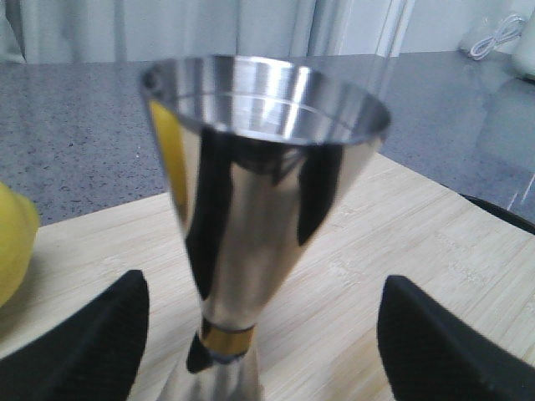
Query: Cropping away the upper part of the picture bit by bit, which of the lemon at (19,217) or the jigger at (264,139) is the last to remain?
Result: the lemon
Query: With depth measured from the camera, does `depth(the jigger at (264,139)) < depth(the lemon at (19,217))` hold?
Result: yes
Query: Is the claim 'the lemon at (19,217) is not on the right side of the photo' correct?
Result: yes
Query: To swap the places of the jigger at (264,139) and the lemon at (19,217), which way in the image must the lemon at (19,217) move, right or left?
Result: right
